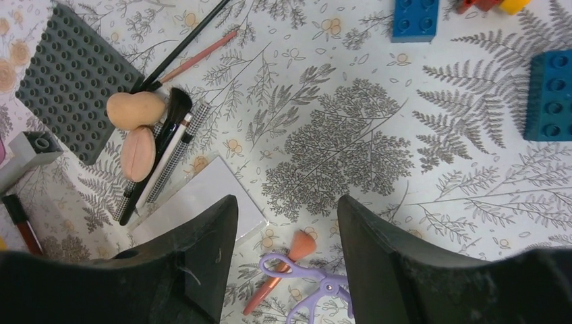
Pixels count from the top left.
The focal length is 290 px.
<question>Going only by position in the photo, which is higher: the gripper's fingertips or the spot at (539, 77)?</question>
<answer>the spot at (539, 77)</answer>
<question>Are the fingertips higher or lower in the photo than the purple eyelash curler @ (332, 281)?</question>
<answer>higher</answer>
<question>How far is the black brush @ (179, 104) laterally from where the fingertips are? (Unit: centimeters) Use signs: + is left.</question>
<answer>+10.9</answer>
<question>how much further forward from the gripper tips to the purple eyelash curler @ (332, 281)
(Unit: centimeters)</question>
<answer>0.8</answer>
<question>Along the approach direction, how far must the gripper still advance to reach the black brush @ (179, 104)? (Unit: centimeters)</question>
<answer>15.2</answer>
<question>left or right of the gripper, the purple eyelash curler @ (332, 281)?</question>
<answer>right</answer>
